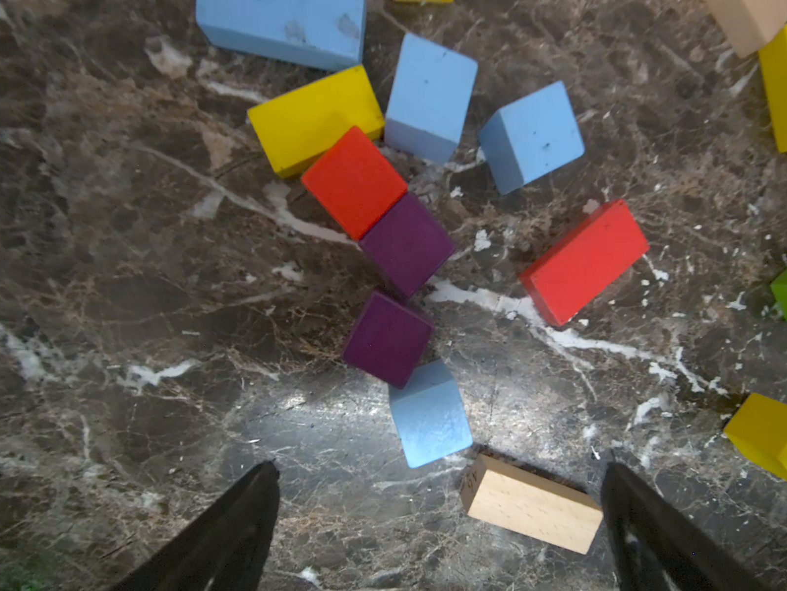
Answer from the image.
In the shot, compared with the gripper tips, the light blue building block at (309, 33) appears higher.
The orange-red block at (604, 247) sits 16.2 cm from the camera.
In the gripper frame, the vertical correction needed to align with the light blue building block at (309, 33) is 11.5 cm up.
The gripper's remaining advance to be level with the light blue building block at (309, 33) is 9.7 cm.
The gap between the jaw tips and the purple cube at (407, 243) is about 7.9 cm.
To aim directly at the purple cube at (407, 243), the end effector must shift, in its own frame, up.
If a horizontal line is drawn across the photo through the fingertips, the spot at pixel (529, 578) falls below it.
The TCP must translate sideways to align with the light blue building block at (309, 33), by 5.1 cm left.
